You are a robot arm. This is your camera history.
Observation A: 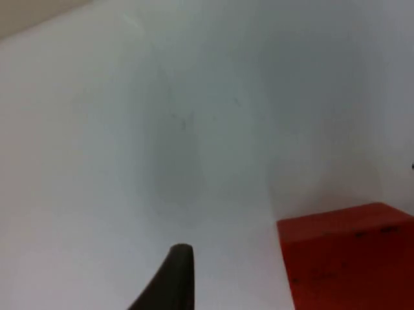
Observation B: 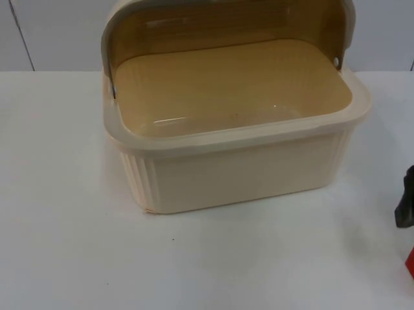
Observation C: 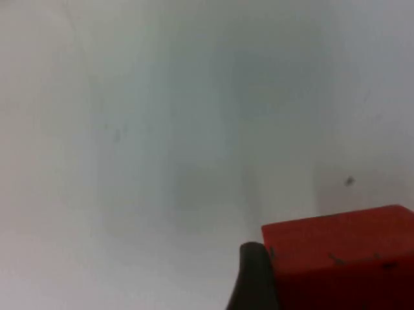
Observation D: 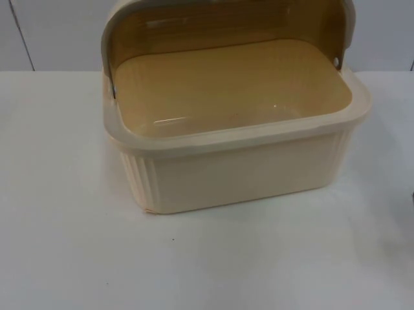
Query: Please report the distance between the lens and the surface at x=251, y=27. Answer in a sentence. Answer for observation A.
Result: Seen from the camera, the surface at x=251, y=27 lies at a depth of 202 mm.
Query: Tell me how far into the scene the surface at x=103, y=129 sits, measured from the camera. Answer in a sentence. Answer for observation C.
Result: The z-distance from the camera to the surface at x=103, y=129 is 202 mm.
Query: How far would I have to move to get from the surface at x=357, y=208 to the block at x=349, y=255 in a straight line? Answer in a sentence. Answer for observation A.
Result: The actual distance between the surface at x=357, y=208 and the block at x=349, y=255 is close to 51 mm.
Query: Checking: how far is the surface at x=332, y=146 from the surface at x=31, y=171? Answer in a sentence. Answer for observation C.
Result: The distance of the surface at x=332, y=146 from the surface at x=31, y=171 is about 153 mm.
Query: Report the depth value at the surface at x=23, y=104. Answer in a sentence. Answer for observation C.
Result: The distance from the camera to the surface at x=23, y=104 is 206 mm.
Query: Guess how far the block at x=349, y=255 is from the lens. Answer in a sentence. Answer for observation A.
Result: The distance between the lens and the block at x=349, y=255 is 143 mm.
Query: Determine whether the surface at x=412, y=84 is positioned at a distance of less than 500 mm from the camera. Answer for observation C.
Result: Yep.
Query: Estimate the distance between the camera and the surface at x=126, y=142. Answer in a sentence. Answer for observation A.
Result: Seen from the camera, the surface at x=126, y=142 lies at a depth of 209 mm.
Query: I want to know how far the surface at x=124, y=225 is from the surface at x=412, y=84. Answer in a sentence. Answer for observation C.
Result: From the surface at x=124, y=225 to the surface at x=412, y=84 it is 158 mm.
